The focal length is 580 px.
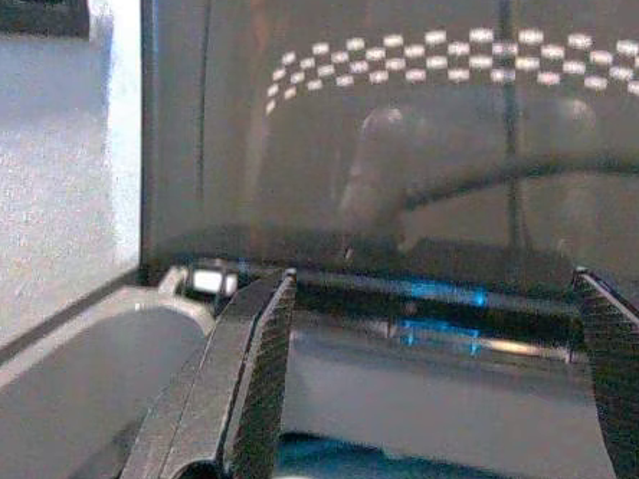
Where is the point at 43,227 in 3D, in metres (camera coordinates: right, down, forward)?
(-0.234, -0.011, 0.517)

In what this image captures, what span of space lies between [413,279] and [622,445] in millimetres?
241

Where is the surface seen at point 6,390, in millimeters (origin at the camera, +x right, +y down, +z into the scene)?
(-139, 67, 277)

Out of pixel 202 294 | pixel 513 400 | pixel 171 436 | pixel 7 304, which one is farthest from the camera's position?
pixel 7 304

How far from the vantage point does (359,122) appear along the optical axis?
0.315 metres

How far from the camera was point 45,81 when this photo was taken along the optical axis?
499 millimetres

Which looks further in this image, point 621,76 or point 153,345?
point 153,345

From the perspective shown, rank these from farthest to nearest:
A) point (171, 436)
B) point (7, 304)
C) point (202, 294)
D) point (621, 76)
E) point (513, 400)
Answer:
1. point (7, 304)
2. point (202, 294)
3. point (513, 400)
4. point (621, 76)
5. point (171, 436)

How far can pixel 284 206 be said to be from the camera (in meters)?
0.344

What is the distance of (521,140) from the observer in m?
0.290

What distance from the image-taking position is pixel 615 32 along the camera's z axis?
0.261 metres

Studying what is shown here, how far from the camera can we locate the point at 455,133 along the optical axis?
0.984 ft

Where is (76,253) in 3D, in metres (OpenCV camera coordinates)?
(-0.220, 0.012, 0.555)

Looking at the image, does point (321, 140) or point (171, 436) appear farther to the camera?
point (321, 140)

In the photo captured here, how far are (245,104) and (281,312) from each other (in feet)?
0.821

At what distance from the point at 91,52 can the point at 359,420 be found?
0.411 metres

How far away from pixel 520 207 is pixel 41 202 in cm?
40.1

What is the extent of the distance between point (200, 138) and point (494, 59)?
0.174 metres

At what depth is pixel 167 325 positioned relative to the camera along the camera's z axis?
338 millimetres

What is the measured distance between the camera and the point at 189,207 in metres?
0.362

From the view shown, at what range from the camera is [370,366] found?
1.069 ft

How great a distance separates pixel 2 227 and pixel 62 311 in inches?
7.68

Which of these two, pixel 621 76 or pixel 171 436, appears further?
pixel 621 76
